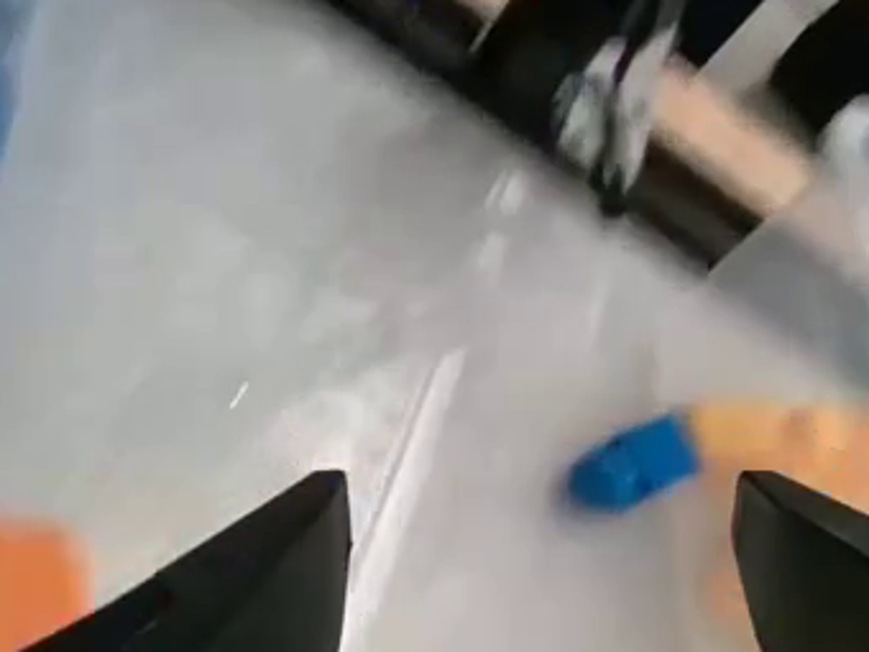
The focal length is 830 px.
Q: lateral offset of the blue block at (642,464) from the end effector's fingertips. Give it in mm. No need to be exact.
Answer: 69 mm to the right or so.
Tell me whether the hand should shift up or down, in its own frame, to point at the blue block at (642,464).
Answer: It's down in the gripper's frame.
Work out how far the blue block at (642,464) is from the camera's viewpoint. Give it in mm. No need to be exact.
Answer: Looks like 368 mm.
